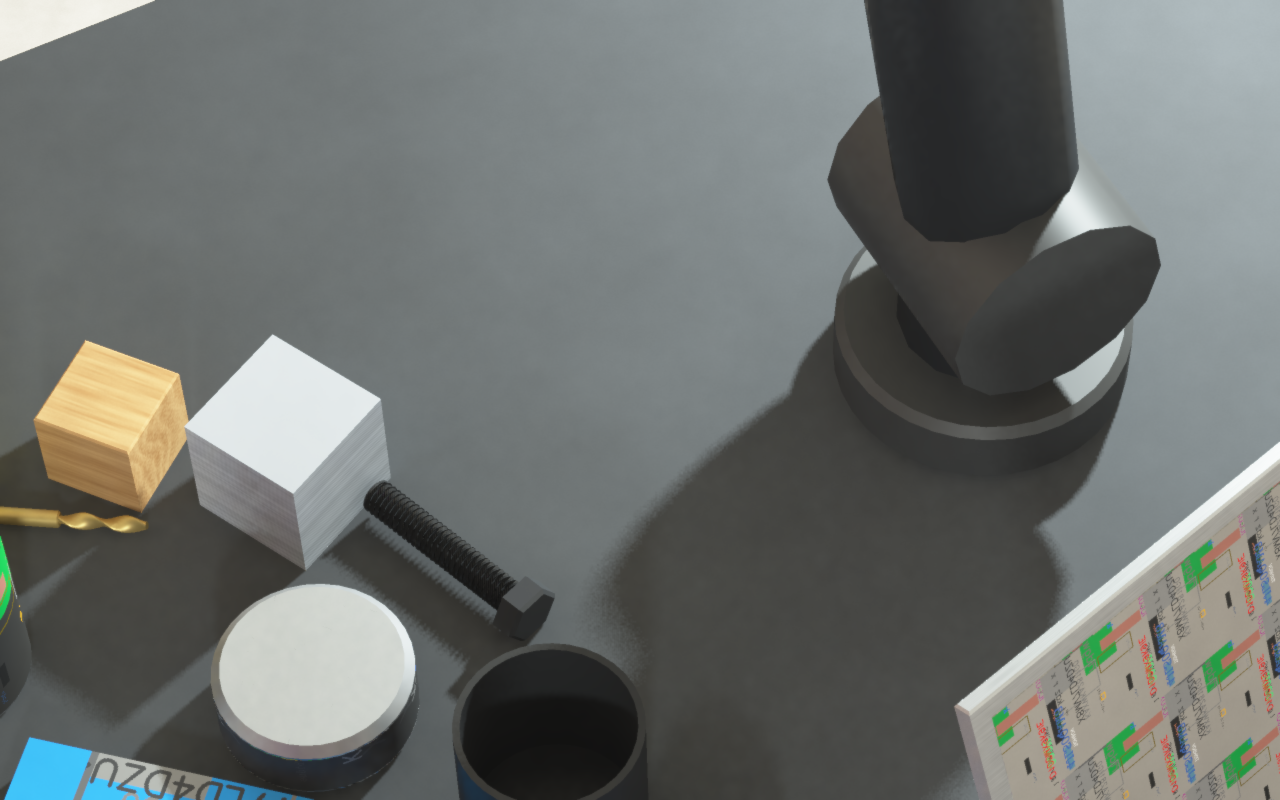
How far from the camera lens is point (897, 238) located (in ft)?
5.239

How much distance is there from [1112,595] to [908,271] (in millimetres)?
257

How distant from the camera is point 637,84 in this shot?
1799 mm

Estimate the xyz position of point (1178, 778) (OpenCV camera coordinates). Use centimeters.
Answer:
(20.5, 14.4, 144.7)

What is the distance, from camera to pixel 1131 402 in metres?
1.687

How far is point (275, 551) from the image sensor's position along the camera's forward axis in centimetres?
164.9

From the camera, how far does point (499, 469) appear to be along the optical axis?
167.2 cm

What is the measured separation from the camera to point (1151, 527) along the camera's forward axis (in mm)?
1648

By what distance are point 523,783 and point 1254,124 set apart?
486mm

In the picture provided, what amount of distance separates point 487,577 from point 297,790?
0.404ft

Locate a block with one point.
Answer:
[112,426]

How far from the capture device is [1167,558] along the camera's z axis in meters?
1.390

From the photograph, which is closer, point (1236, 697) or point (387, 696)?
point (1236, 697)

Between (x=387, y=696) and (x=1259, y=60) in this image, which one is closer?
(x=387, y=696)

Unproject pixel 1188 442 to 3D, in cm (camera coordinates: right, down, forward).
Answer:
(24.1, 1.9, 167.4)

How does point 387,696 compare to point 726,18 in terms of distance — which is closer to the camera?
point 387,696

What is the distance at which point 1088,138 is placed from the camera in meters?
1.775

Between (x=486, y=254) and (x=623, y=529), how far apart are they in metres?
0.164
